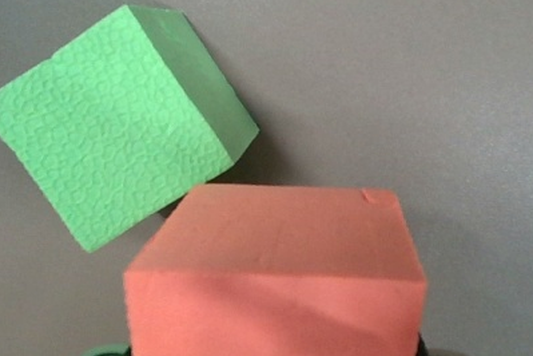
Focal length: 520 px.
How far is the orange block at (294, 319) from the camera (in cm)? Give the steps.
True span ~ 6.0 cm
Opposite edges: (128, 319), (420, 319)
Span in the image = 420 - 128 = 292 px
Depth = focal length * true span / span in the image = 520 * 6.0 / 292 = 10.7 cm
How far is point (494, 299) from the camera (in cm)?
23.8
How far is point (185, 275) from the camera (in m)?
0.10
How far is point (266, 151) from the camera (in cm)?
22.7
